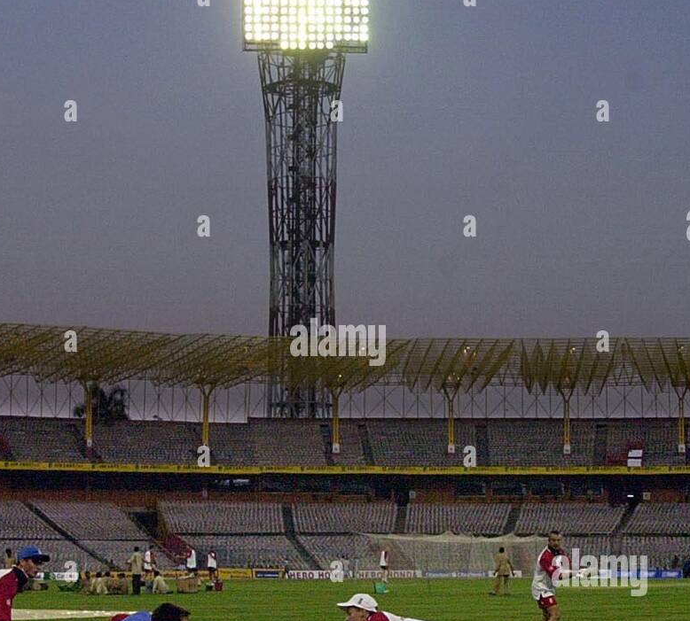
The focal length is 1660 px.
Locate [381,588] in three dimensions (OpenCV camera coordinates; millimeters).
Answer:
(1356, 10250, 60803)

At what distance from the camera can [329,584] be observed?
76.2 metres

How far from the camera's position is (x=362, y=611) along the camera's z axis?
1446cm

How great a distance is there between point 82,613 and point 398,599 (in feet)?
45.9

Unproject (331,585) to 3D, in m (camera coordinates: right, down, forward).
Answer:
(-0.62, 12.34, 74.15)

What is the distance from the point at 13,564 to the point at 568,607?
1289 inches

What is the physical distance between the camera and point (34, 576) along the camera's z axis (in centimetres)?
1754

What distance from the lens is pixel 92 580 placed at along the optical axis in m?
56.7

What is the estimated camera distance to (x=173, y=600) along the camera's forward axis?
173ft

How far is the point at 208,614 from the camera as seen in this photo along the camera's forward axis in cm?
4340

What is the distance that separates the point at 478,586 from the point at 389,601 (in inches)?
796

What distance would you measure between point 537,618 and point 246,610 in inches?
382

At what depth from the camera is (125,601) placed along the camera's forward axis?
49.7 m

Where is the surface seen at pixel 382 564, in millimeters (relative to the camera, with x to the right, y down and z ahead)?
(1740, 11742, 76254)

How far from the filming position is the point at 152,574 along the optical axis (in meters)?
58.1

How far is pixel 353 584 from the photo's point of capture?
246 ft
